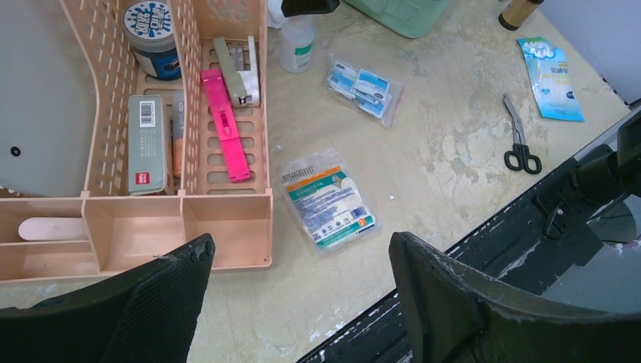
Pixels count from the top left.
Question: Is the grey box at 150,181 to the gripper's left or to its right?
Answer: left

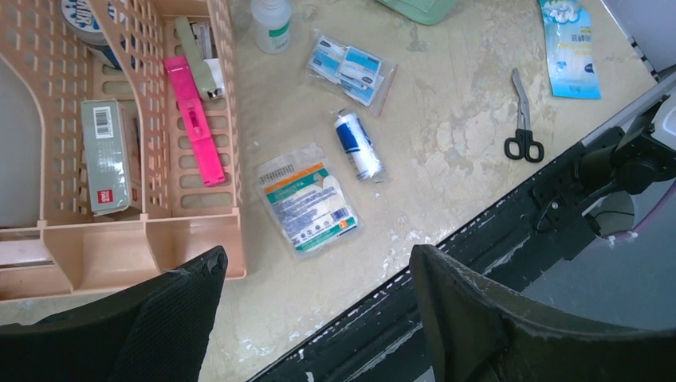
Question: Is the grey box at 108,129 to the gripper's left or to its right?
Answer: left

